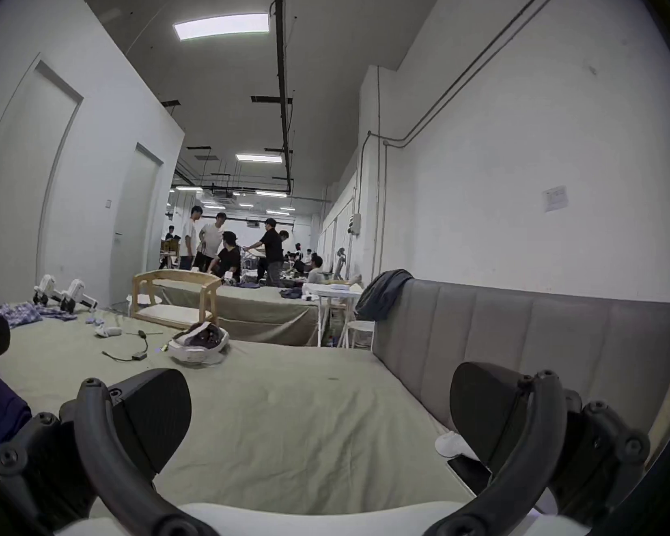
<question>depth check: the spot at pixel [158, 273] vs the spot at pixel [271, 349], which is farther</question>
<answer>The spot at pixel [158, 273], by depth.</answer>
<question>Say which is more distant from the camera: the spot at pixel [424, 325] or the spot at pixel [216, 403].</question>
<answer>The spot at pixel [424, 325] lies farther out.</answer>
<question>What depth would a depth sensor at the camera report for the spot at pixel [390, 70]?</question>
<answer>Looks like 12.7 ft.</answer>
